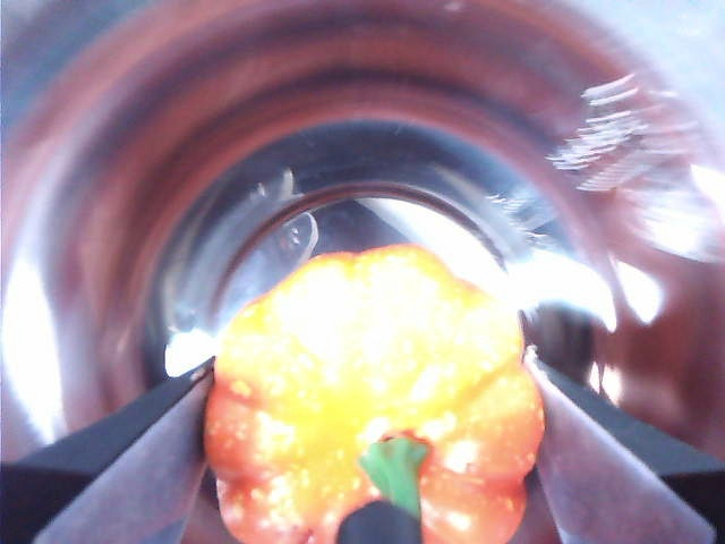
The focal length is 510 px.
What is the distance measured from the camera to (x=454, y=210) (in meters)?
0.19

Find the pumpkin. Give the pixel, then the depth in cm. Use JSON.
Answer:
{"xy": [374, 385], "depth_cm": 9.6}

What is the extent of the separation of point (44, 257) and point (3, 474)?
0.305 ft

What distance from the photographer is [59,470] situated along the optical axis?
65 millimetres

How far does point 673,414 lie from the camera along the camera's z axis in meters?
0.16

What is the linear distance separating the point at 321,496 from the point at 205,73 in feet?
0.38

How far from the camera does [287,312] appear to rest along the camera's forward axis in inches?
3.98

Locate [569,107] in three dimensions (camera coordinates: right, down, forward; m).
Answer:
(0.059, -0.049, 0.153)

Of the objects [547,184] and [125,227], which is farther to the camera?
[547,184]

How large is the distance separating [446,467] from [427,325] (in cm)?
2.8

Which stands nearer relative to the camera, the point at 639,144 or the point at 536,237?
the point at 639,144

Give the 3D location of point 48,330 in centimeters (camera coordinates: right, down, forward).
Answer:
(-8.9, 1.6, 14.1)

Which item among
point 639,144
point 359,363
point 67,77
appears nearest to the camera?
point 359,363

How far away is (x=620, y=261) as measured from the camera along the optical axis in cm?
16.9

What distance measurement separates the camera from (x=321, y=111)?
164 millimetres

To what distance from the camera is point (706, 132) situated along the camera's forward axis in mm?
139

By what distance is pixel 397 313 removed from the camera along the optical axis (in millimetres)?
101

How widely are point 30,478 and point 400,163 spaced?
5.70 inches
